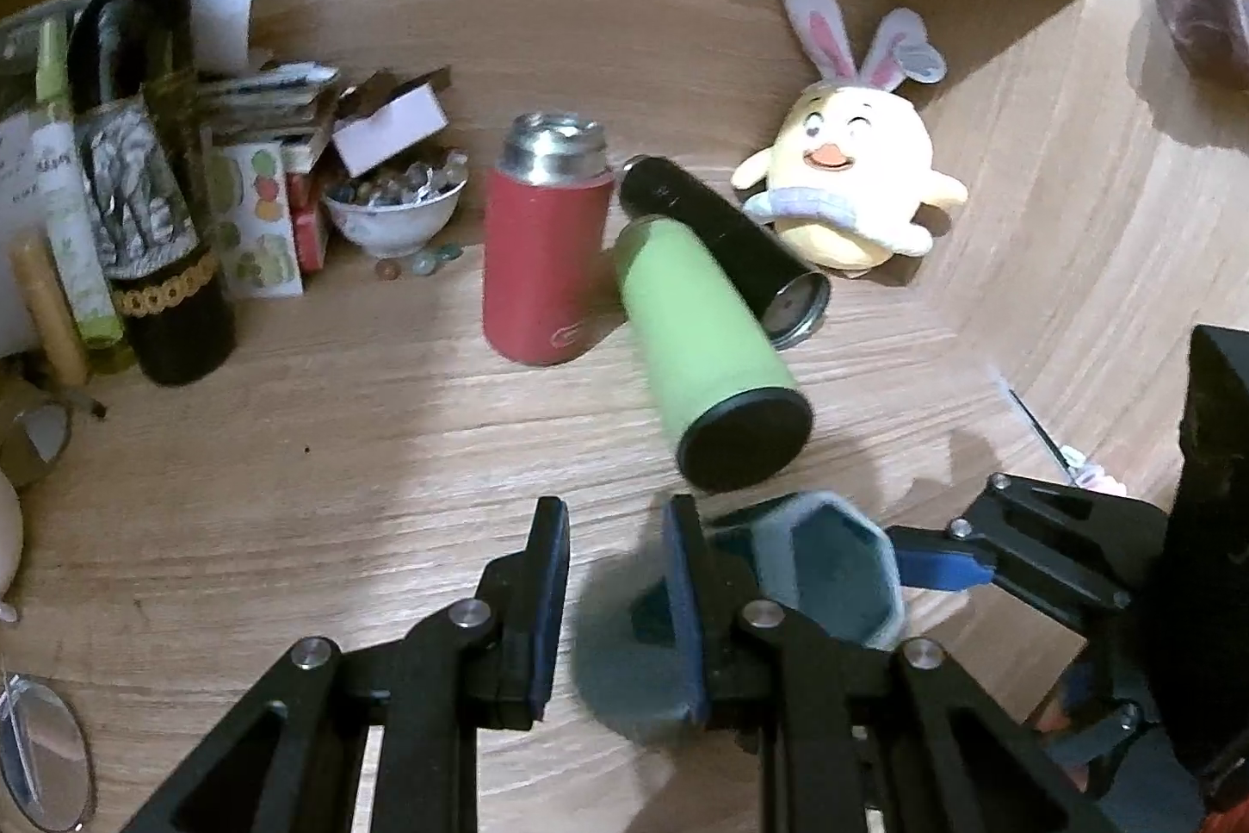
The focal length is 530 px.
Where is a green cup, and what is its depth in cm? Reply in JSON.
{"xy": [736, 416], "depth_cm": 20.8}
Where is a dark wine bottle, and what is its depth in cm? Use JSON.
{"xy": [176, 334], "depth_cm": 20.2}
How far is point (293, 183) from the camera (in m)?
0.25
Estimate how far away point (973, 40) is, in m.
0.32
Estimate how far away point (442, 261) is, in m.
0.35
